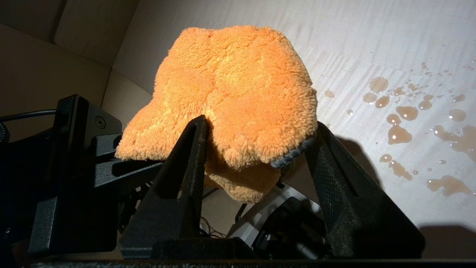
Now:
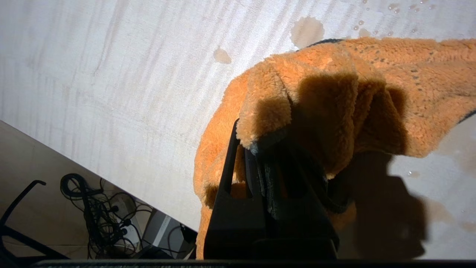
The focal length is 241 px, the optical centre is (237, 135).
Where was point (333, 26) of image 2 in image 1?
[393, 81]
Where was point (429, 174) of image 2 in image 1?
[452, 162]
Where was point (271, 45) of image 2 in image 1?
[357, 89]
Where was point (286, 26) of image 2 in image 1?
[367, 81]
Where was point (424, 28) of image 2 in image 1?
[446, 84]
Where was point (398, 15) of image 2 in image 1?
[430, 77]
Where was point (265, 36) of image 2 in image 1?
[355, 85]
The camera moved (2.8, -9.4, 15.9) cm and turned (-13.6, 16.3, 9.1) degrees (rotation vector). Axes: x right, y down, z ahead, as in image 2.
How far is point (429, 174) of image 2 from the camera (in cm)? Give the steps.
Match in image 1: (452, 162)
Lens distortion: small
With the camera's turn undone = (452, 162) rotated by (13.6, -16.3, -9.1) degrees = (351, 81)
Shift in y = 81 − 174 = -93 px
Pixels from centre = 81 − 135 = -54 px
Depth = (focal length × move down − pixels from centre × move ahead) / shift = (241 × (-9.4) − (-54) × 15.9) / (-93) = (-2265.4 − (-858.6)) / (-93) = -1406.8 / (-93) = 15.1 cm
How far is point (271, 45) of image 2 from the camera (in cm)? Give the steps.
Match in image 1: (357, 89)
Lens distortion: small
With the camera's turn undone = (357, 89) rotated by (13.6, -16.3, -9.1) degrees = (273, 19)
Shift in y = 19 − 45 = -26 px
Pixels from centre = 19 − 135 = -116 px
Depth = (focal length × move down − pixels from centre × move ahead) / shift = (241 × (-9.4) − (-116) × 15.9) / (-26) = (-2265.4 − (-1844.4)) / (-26) = -421 / (-26) = 16.2 cm
